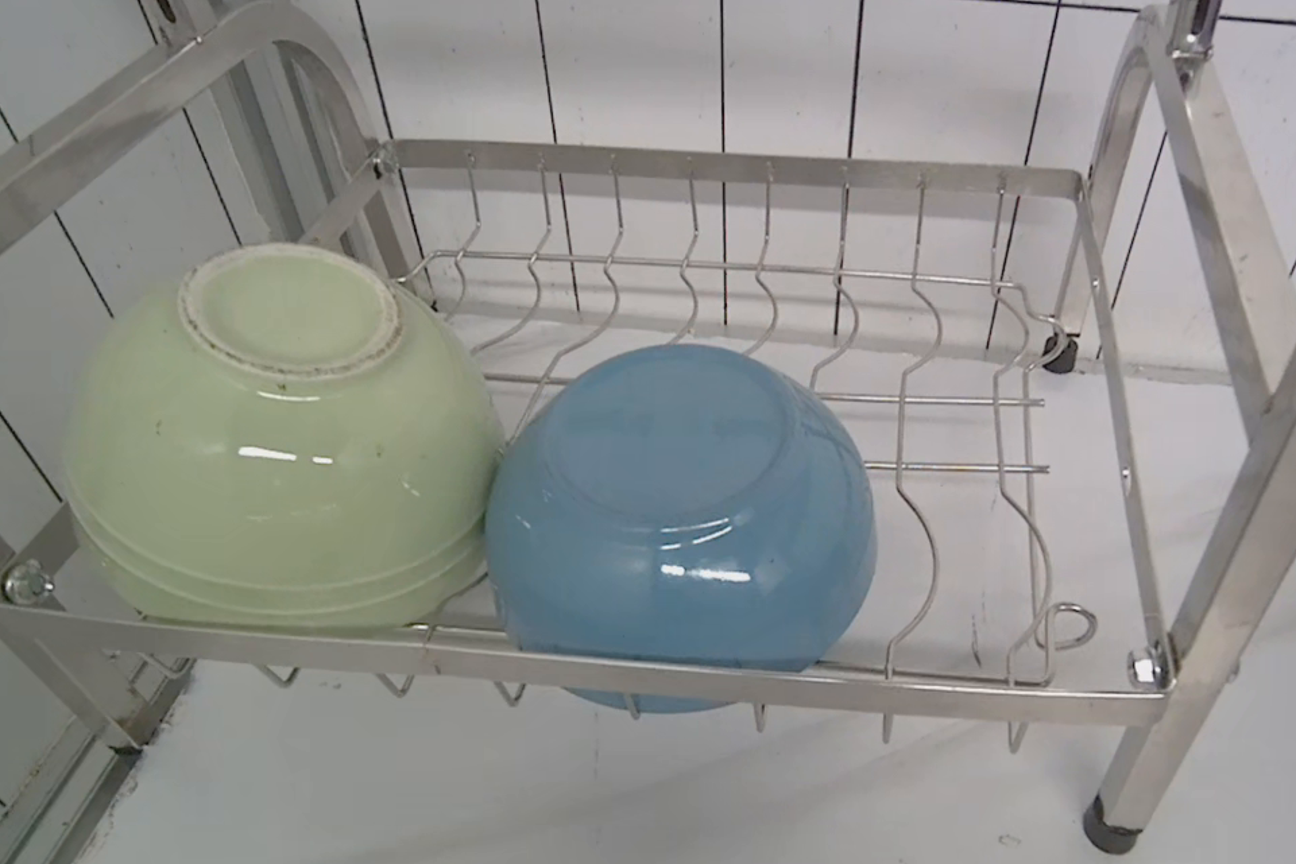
What does the blue bowl at pixel 683,512 measure across?
Answer: My estimate is 0.097 m.
Which of the blue bowl at pixel 683,512 and the steel dish rack is at the greater distance from the camera?
Answer: The steel dish rack.
What's the camera depth reading for the pale green bowl at pixel 287,429?
Answer: It's about 0.206 m away.
